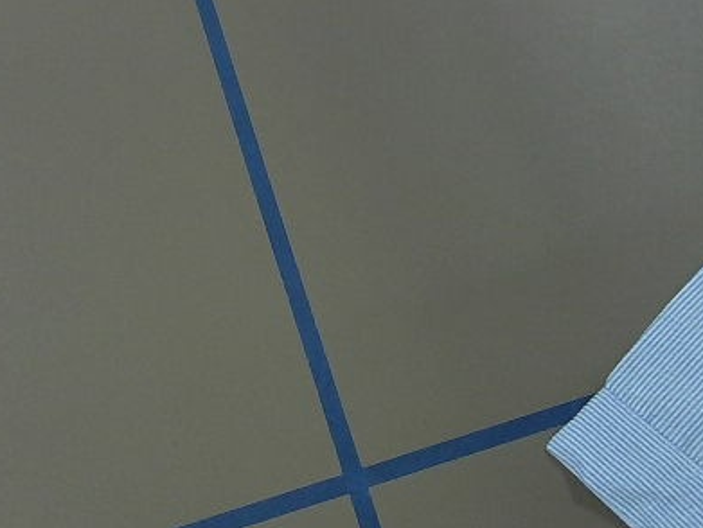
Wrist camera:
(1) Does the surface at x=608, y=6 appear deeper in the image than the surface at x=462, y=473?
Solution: Yes
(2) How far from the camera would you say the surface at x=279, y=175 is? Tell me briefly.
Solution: The depth of the surface at x=279, y=175 is 471 mm.
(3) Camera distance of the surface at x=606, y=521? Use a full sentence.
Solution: Looking through the camera, the surface at x=606, y=521 is about 411 mm away.
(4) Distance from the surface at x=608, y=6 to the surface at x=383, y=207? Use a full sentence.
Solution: The segment joining the surface at x=383, y=207 and the surface at x=608, y=6 has a length of 180 mm.
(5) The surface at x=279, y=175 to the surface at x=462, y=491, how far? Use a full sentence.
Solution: The surface at x=279, y=175 and the surface at x=462, y=491 are 198 mm apart.
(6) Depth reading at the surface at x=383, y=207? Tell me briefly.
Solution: The surface at x=383, y=207 sits 464 mm from the camera.
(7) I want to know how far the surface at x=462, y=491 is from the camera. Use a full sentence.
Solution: The surface at x=462, y=491 appears at a camera distance of 417 mm.
